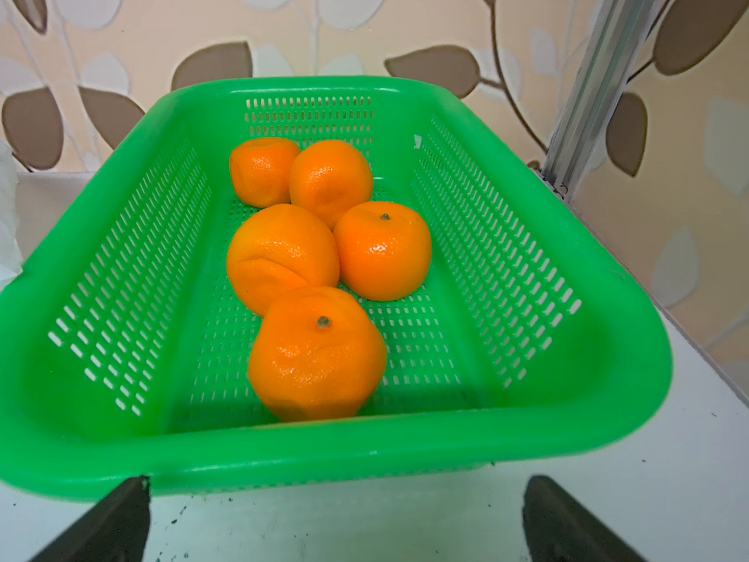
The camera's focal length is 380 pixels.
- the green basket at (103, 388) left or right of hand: left
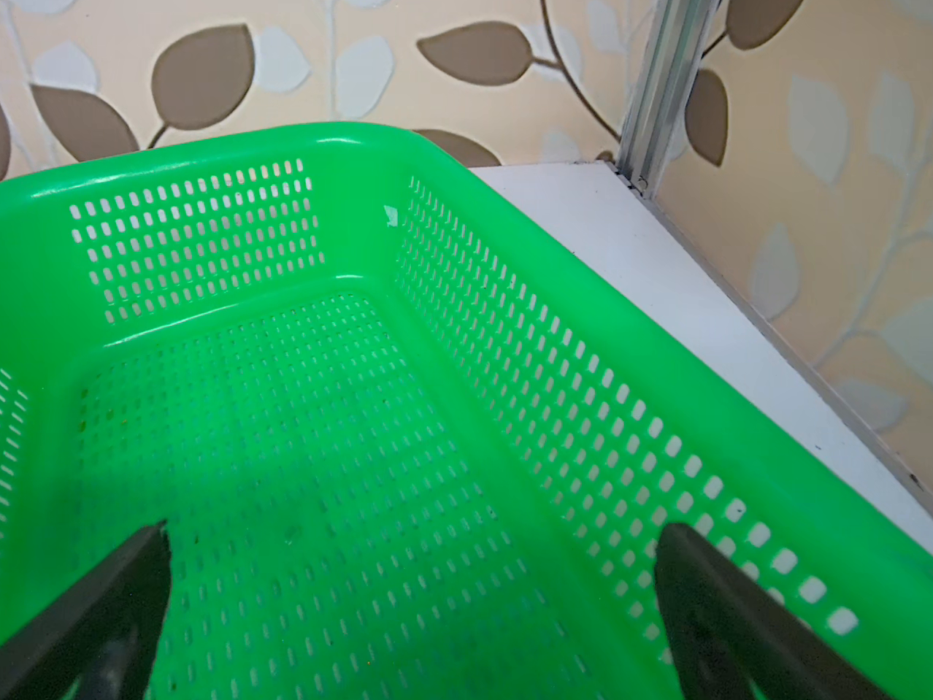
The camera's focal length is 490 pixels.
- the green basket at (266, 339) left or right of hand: left
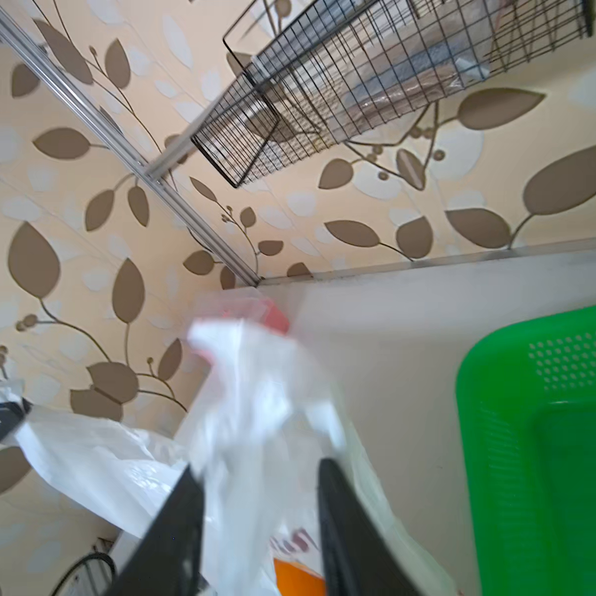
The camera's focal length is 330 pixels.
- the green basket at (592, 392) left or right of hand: right
